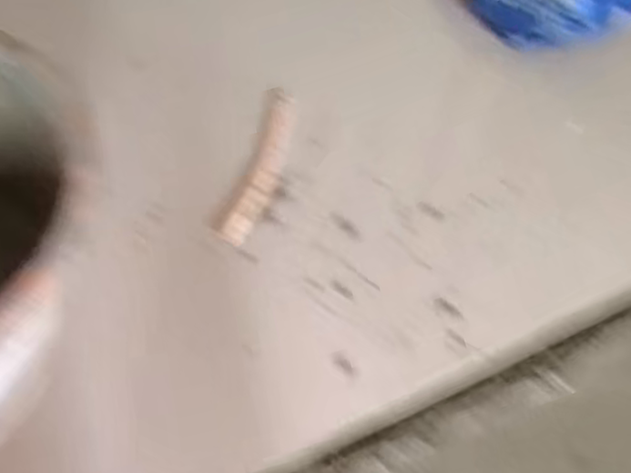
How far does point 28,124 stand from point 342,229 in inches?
9.75

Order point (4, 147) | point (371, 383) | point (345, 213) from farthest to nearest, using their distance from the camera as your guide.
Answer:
1. point (345, 213)
2. point (371, 383)
3. point (4, 147)

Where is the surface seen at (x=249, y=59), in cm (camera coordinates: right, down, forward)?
(-8.0, -21.7, 85.8)

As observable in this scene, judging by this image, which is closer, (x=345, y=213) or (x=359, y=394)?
(x=359, y=394)

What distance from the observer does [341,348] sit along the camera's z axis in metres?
0.507

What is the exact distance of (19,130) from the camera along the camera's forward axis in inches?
17.41

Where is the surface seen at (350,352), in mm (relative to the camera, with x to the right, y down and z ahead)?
(23, 79, 507)

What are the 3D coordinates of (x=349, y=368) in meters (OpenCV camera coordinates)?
(0.022, 0.089, 0.501)

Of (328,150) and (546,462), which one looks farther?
(328,150)

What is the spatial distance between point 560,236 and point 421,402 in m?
0.189

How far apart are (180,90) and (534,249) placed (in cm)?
50.7

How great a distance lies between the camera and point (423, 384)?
1.649 ft

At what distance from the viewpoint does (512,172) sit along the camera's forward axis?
24.02 inches

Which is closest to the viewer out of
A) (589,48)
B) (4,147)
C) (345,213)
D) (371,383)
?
(4,147)

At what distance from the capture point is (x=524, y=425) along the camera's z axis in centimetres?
49.5

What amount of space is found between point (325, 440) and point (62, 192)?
0.244 metres

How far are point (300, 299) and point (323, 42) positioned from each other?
0.460 meters

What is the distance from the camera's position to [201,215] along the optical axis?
56.1 cm

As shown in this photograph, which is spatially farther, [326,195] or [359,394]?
[326,195]

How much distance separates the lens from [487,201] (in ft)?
1.949

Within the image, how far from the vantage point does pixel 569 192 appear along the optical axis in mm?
614

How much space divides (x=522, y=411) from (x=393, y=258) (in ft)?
0.453

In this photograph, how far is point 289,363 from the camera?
50.0 centimetres
